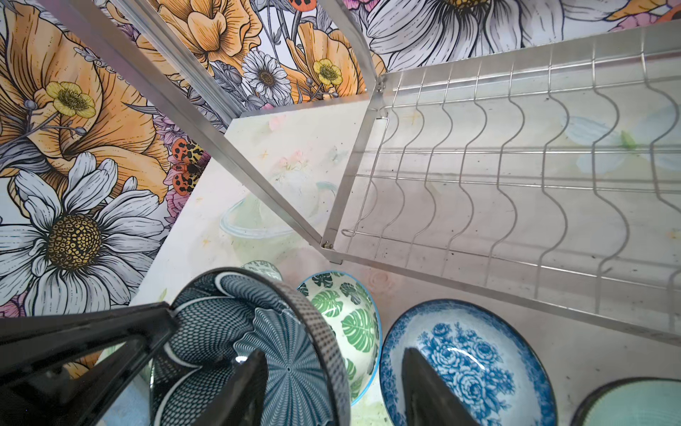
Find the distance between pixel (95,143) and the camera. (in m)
0.487 m
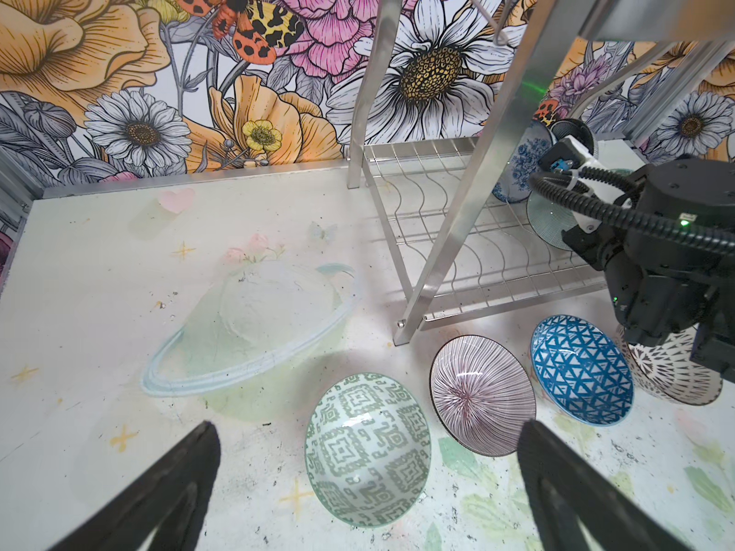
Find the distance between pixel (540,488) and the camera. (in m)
0.088 m
